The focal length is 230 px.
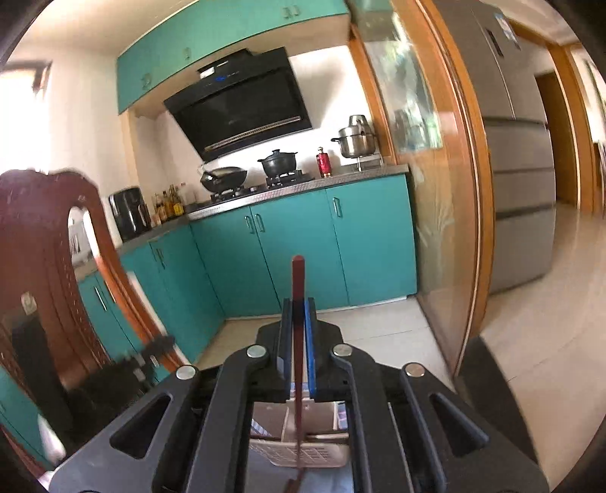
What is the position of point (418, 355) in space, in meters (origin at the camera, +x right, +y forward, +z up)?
(0.556, 0.907, -0.508)

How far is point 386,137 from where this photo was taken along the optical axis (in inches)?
54.10

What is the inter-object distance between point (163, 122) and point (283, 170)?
134.3 cm

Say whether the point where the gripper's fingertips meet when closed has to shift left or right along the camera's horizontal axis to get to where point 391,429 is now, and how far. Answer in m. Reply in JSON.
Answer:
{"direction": "right", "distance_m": 0.023}

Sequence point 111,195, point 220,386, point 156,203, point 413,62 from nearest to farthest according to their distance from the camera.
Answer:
1. point 220,386
2. point 413,62
3. point 111,195
4. point 156,203

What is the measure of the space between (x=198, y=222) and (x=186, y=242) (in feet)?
0.45

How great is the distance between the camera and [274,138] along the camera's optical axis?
1566 mm

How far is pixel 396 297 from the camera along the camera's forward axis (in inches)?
51.83

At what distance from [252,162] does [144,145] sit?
0.96 metres

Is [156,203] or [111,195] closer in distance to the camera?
[111,195]

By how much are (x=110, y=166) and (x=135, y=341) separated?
123.8cm

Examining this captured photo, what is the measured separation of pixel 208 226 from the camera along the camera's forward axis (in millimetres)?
1325

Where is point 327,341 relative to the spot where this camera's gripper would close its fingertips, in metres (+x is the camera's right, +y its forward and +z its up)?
(0.010, -0.040, -0.002)

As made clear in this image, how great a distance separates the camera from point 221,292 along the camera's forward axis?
1.47 metres

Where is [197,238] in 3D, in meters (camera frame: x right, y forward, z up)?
(-0.644, 1.361, 0.053)

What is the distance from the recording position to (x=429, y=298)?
1.07 metres

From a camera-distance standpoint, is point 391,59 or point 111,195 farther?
point 111,195

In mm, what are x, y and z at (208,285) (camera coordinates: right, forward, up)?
(-596, 1422, -248)

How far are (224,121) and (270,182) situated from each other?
596 millimetres

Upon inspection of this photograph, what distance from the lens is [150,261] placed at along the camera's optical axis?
976 mm

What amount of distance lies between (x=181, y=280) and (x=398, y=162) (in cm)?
144.3

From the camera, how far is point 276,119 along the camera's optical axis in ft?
4.74

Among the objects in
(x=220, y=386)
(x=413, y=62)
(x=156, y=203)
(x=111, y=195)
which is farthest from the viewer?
(x=156, y=203)

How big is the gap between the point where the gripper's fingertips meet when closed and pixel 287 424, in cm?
24.0

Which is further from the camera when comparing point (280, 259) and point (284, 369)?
point (280, 259)

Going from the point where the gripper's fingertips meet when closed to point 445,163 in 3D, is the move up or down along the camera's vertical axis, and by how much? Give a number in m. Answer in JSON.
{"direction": "up", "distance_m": 0.322}

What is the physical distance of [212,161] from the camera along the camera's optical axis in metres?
1.68
